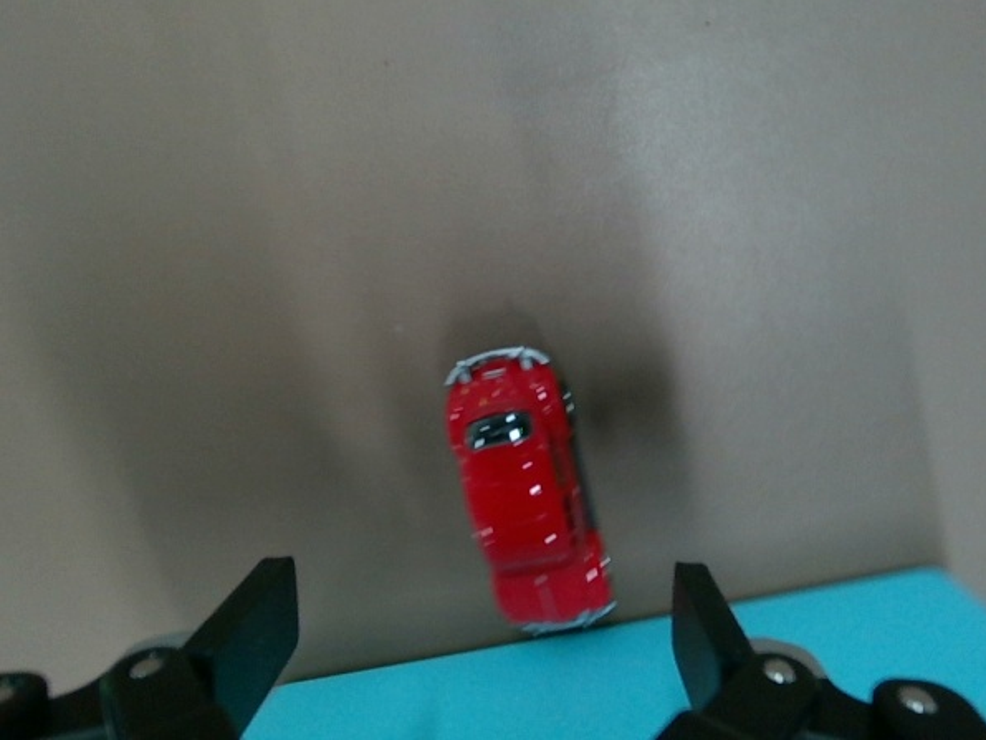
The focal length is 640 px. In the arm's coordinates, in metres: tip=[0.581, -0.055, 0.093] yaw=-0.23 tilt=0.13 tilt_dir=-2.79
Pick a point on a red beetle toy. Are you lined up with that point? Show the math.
Red beetle toy: pixel (526, 492)
Going straight down, the gripper lands at: (519, 485)
Gap right in the image ≈ 0.003 m
Gap up in the image ≈ -0.002 m
Image right, in the arm's axes = (cos(yaw), sin(yaw)) = (cos(-0.23), sin(-0.23)) = (0.974, -0.228)
Image up, in the arm's axes = (-sin(yaw), cos(yaw)) = (0.228, 0.974)
Move = gap right * image right + gap up * image up = 0.003 * (0.974, -0.228) + (-0.002) * (0.228, 0.974) = (0.002, -0.003) m
New position = tip + move = (0.581, -0.055) + (0.002, -0.003) = (0.583, -0.058) m
Length of the move = sqrt(0.002^2 + (-0.003)^2) = 0.004 m
Lined up (within 0.02 m)? 0.004 < 0.02, so yes
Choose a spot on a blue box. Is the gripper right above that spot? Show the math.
Blue box: pixel (662, 684)
Going straight down, the gripper lands at: (519, 485)
Gap right in the image ≈ 0.051 m
Gap up in the image ≈ -0.071 m
Image right, in the arm's axes = (cos(yaw), sin(yaw)) = (cos(-0.23), sin(-0.23)) = (0.974, -0.228)
Image up, in the arm's axes = (-sin(yaw), cos(yaw)) = (0.228, 0.974)
Move = gap right * image right + gap up * image up = 0.051 * (0.974, -0.228) + (-0.071) * (0.228, 0.974) = (0.033, -0.081) m
New position = tip + move = (0.581, -0.055) + (0.033, -0.081) = (0.614, -0.136) m
Length of the move = sqrt(0.033^2 + (-0.081)^2) = 0.087 m
Lined up (within 0.02 m)? 0.087 >= 0.02, so no
